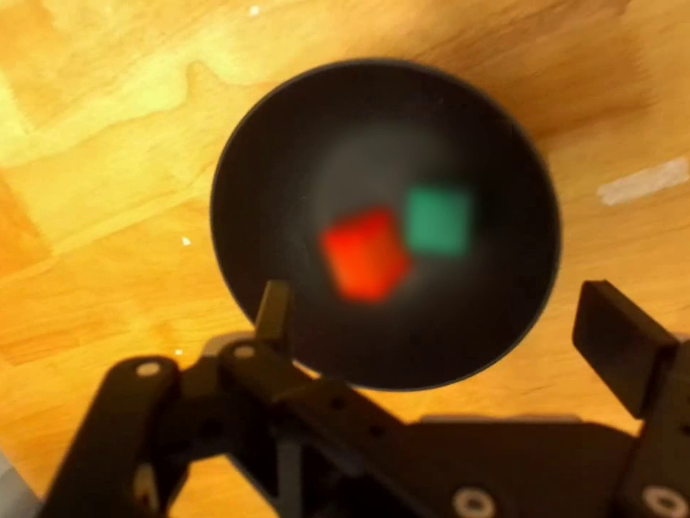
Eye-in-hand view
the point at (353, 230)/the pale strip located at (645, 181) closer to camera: pale strip located at (645, 181)
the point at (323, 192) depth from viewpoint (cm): 32.1
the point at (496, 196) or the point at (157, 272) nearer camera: point at (496, 196)
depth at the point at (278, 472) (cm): 10.0
